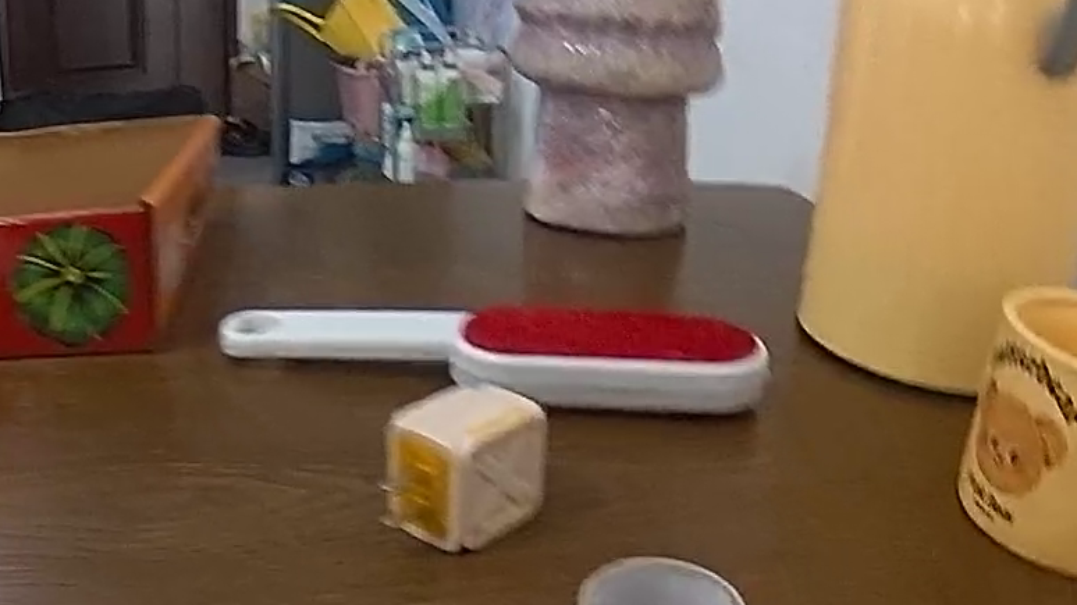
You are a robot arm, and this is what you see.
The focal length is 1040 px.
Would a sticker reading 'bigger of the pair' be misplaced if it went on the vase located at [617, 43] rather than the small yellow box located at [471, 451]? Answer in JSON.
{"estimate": "no"}

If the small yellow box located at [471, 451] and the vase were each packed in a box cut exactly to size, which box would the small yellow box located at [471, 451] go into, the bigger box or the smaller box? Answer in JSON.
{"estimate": "the smaller box"}

